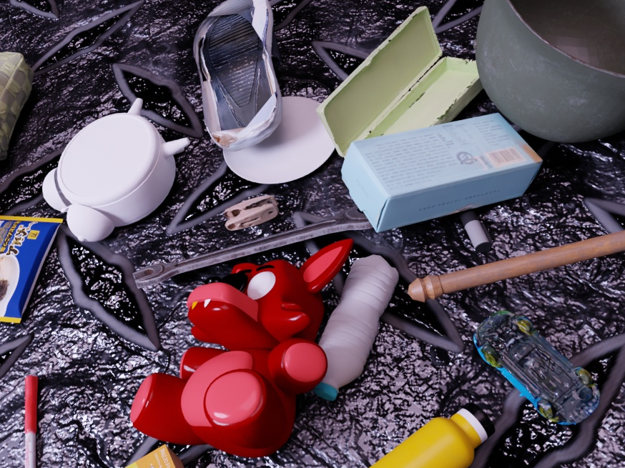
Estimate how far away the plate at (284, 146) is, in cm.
75.5
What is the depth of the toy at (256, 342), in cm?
55.7
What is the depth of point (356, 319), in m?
0.559
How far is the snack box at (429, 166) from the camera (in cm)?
62.4
